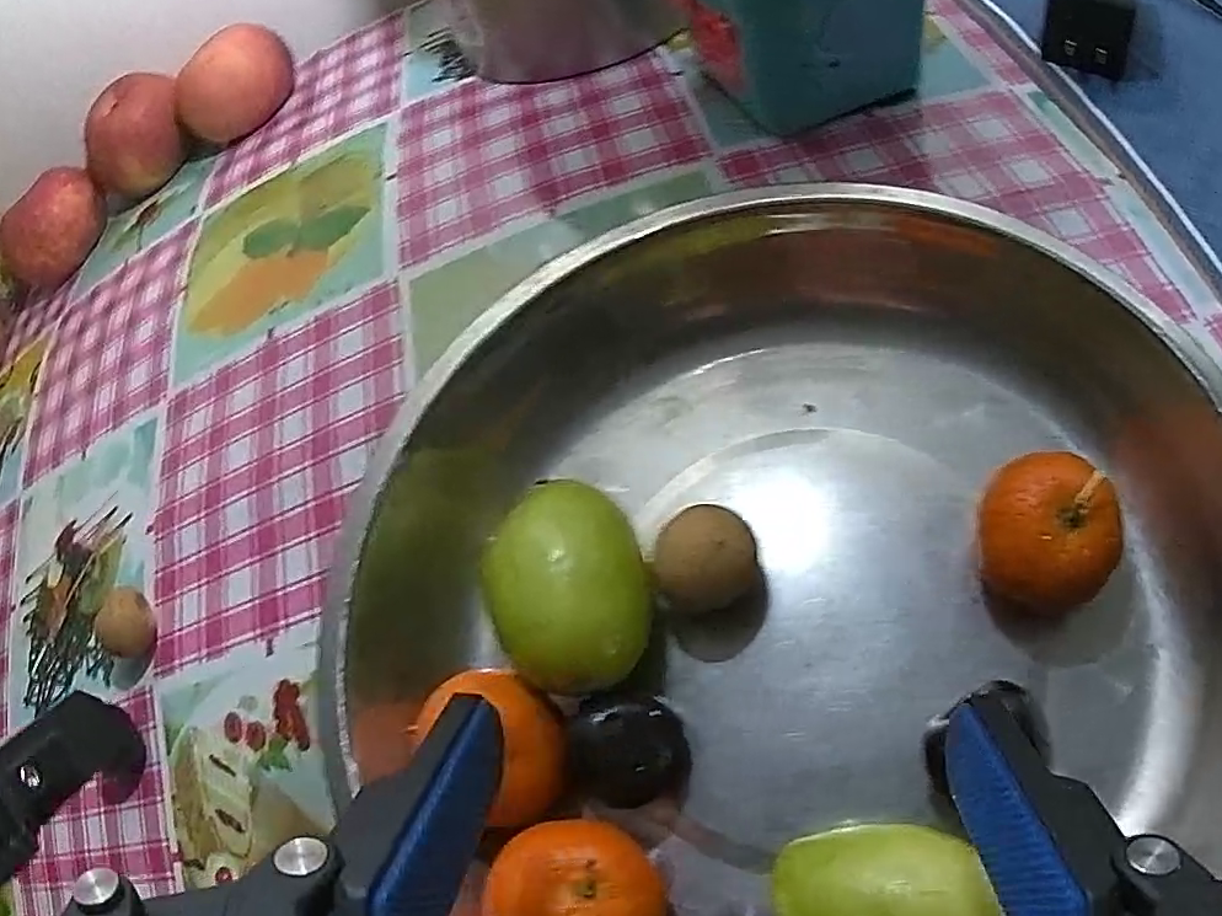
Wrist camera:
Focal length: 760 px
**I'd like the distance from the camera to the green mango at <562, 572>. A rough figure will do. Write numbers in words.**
six inches

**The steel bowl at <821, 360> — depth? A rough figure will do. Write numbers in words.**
eight inches

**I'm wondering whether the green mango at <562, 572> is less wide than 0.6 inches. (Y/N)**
N

